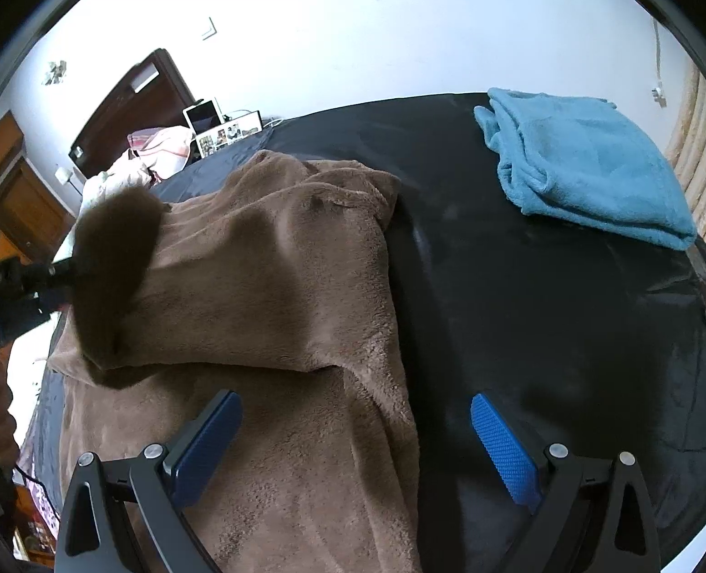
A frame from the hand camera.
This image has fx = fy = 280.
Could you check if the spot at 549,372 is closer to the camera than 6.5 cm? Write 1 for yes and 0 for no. 0
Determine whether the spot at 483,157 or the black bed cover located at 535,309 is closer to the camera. the black bed cover located at 535,309
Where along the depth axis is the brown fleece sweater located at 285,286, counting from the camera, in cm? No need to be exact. 20 cm
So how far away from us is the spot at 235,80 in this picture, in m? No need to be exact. 0.84 m
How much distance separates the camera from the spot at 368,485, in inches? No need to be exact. 5 in
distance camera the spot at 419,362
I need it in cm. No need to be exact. 18 cm
